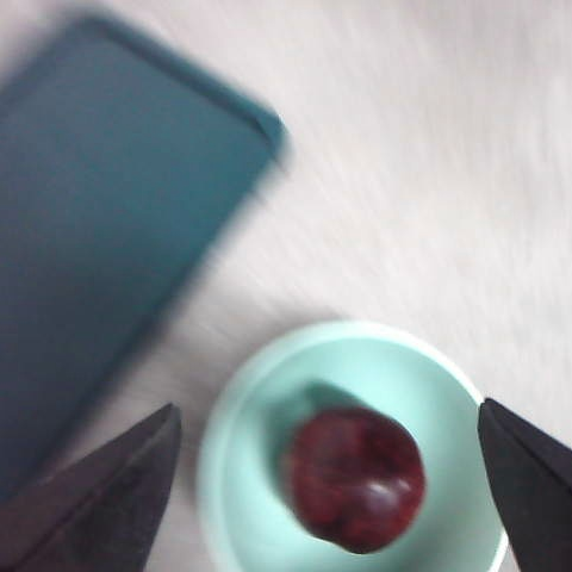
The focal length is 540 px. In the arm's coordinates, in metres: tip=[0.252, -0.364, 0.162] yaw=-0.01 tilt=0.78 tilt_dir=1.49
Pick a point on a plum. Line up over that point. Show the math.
Plum: pixel (356, 479)
Spot straight below the gripper: (320, 461)
Gap right in the picture ≈ 0.014 m
Gap up in the picture ≈ -0.007 m
Picture right, in the arm's axes = (cos(yaw), sin(yaw)) = (cos(-0.01), sin(-0.01)) = (1.000, -0.010)
Picture up, in the arm's axes = (-sin(yaw), cos(yaw)) = (0.010, 1.000)
Move = gap right × picture right + gap up × picture up = 0.014 × (1.000, -0.010) + (-0.007) × (0.010, 1.000) = (0.014, -0.007) m
Target = tip + move = (0.252, -0.364) + (0.014, -0.007) = (0.266, -0.371) m
Distance to move = √(0.014² + (-0.007)²) = 0.016 m
Lined up before moving (within 0.02 m)? 0.016 < 0.02, so yes
